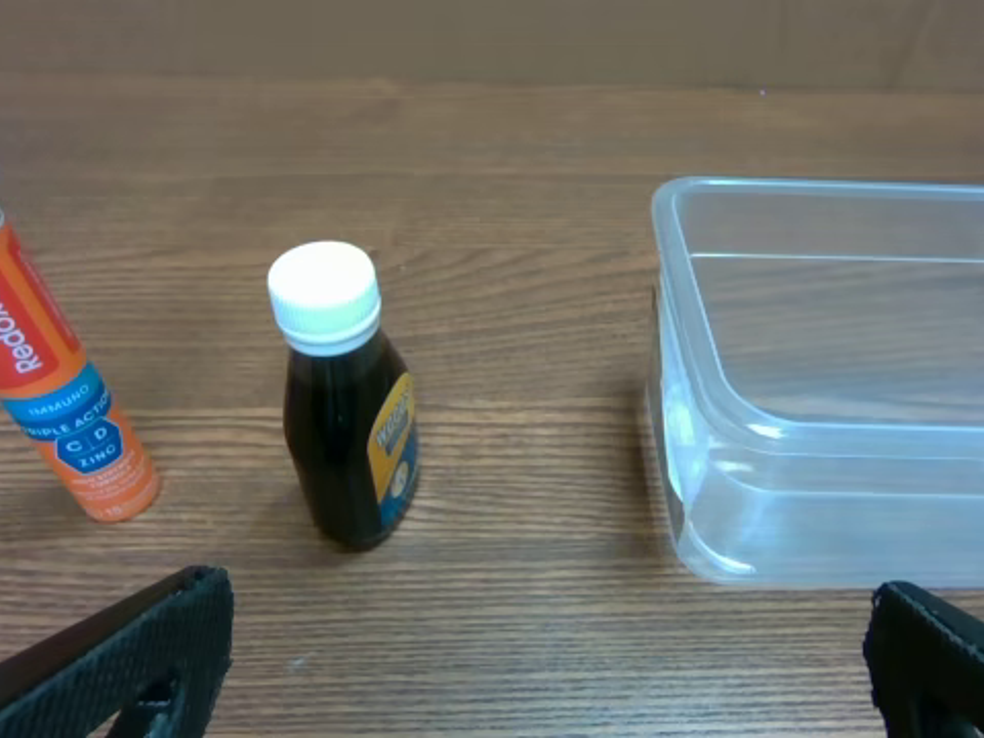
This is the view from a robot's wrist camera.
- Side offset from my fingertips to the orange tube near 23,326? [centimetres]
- Left 14.9 cm.
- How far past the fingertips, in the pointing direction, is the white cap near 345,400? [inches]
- 4.1 in.
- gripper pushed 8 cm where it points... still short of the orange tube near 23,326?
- Yep.
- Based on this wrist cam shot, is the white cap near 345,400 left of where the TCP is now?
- Yep.
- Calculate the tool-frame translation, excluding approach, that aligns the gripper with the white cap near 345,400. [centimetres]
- Left 6.0 cm, down 2.4 cm.
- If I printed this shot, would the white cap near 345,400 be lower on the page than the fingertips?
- Nope.
